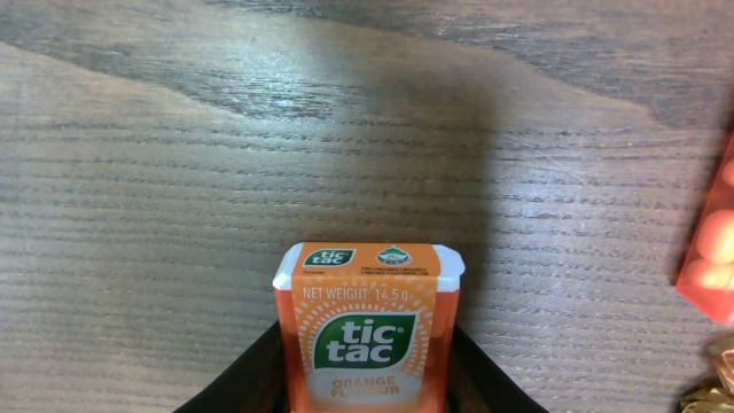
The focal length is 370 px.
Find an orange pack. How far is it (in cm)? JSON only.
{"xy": [368, 294], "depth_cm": 7.4}
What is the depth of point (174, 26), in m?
0.08
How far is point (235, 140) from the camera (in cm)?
8.3
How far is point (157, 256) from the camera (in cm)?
9.4
